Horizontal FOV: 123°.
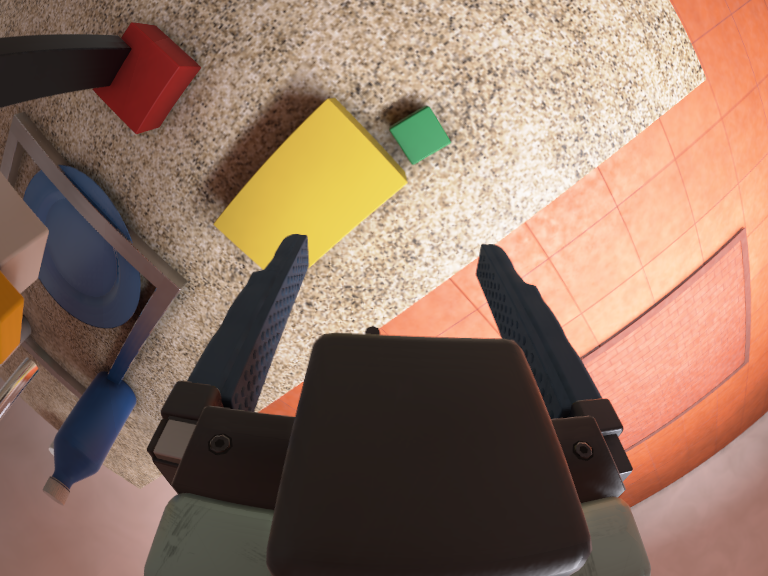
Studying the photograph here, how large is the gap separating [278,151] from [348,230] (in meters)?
0.105

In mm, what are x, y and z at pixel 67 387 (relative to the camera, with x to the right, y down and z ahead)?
(-720, 226, 567)

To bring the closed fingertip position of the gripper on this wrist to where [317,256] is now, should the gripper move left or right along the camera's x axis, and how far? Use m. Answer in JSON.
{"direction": "left", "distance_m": 0.075}

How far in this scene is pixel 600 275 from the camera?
1.489 meters

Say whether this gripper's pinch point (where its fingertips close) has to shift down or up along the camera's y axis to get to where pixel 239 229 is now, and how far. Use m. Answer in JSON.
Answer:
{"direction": "up", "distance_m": 0.046}

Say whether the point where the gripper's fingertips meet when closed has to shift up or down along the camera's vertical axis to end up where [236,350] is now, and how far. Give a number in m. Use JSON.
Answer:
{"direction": "down", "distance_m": 0.033}

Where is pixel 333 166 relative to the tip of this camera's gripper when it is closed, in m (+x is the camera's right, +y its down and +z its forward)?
(-0.052, -0.098, 0.153)

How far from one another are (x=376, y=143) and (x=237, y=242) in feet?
0.589

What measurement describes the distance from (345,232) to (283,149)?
0.340ft

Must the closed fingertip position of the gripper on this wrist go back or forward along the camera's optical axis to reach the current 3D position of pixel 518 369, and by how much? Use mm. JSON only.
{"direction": "back", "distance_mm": 123}

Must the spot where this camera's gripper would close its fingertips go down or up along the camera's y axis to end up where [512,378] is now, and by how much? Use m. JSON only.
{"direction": "down", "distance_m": 0.028}

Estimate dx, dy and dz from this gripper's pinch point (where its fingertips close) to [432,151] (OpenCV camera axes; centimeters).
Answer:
(4.3, -11.9, 16.6)

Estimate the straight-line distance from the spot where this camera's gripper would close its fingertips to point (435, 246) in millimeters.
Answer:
252

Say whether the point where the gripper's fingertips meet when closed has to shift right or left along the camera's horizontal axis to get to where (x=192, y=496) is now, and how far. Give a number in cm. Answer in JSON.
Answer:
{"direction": "left", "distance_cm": 3.6}

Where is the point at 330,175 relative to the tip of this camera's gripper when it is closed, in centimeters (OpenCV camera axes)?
(-5.5, -9.1, 15.8)

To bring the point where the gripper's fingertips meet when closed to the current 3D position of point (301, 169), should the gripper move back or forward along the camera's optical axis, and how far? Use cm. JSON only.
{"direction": "forward", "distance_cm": 15.4}

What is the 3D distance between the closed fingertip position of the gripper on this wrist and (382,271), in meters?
0.263

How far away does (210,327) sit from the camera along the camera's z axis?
0.482 metres

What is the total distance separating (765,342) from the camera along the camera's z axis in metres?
1.770

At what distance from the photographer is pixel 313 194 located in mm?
335
